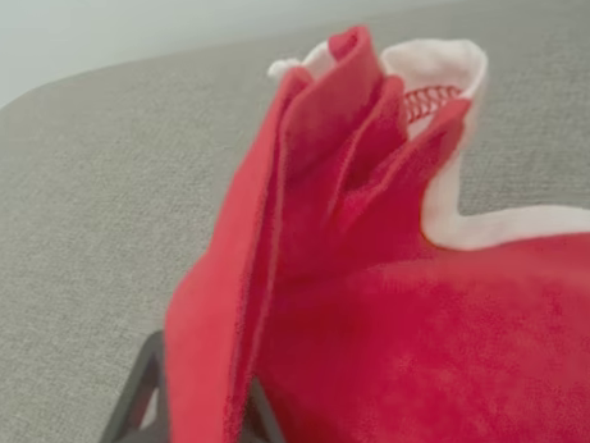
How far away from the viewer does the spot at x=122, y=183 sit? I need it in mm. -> 363 millimetres
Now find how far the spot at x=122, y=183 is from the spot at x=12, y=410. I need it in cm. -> 15.0 centimetres
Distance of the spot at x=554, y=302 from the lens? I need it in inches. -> 6.6 inches
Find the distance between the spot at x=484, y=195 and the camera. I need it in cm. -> 21.9 centimetres
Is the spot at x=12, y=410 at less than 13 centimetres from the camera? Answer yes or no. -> No
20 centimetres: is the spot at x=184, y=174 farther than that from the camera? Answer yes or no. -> Yes
